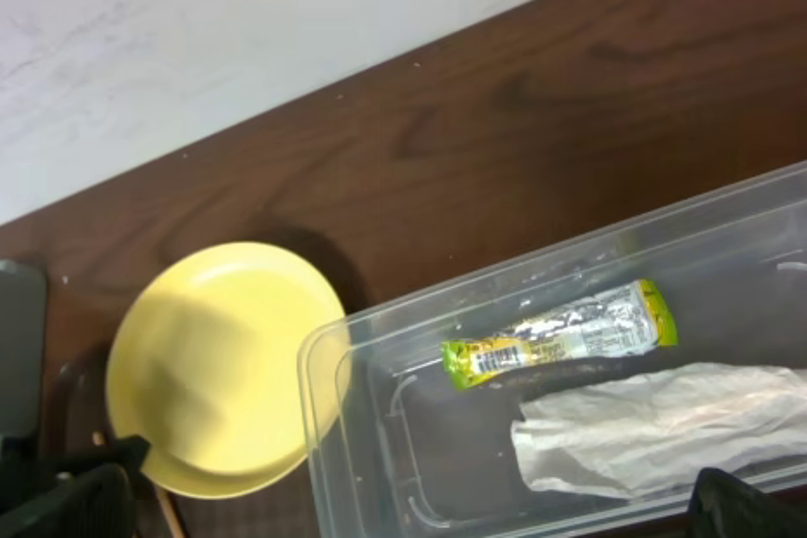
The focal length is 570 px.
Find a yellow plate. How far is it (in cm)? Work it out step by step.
Pixel: (221, 320)
Edges: (184, 494), (251, 243)
Apparent span = sqrt((251 - 184)^2 + (494 - 243)^2) = 260 px
Physical span: about 19.6 cm
Distance from the camera = focal length * physical span / apparent span = 570 * 19.6 / 260 = 43.0 cm
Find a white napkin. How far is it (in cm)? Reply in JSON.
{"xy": [618, 439], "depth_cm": 31.9}
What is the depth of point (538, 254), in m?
0.30
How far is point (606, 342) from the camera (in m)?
0.33
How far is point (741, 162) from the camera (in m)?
0.37
